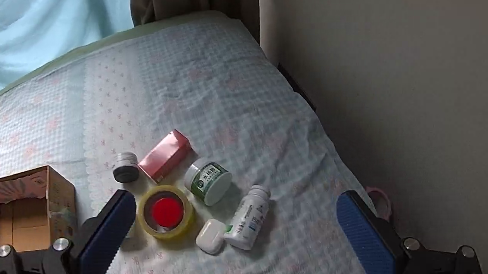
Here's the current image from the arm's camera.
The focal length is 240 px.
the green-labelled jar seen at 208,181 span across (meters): 0.078
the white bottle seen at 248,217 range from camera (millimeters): 352
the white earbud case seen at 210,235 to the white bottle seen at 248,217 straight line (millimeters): 74
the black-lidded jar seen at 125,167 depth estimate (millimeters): 407
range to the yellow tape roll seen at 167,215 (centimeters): 36.8
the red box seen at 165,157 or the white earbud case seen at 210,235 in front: white earbud case
